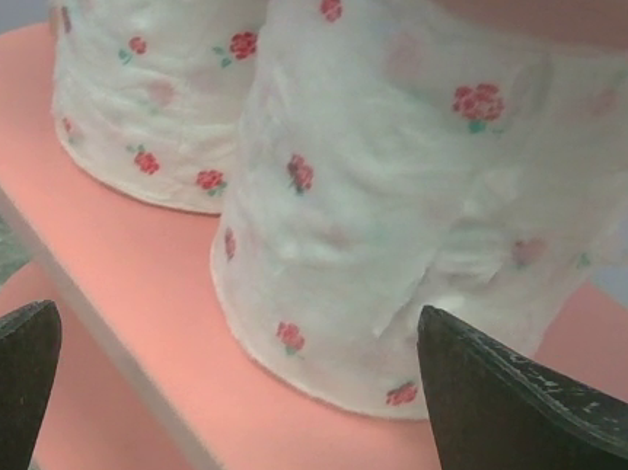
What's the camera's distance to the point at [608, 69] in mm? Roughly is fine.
119 mm
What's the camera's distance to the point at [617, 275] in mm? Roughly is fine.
468 mm
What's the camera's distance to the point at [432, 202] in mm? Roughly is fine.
136 mm
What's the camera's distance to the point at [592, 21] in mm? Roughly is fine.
129 mm
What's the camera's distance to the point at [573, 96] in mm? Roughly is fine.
121 mm
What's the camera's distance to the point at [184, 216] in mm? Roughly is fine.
229 mm
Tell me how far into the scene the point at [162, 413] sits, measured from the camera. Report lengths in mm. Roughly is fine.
176 mm
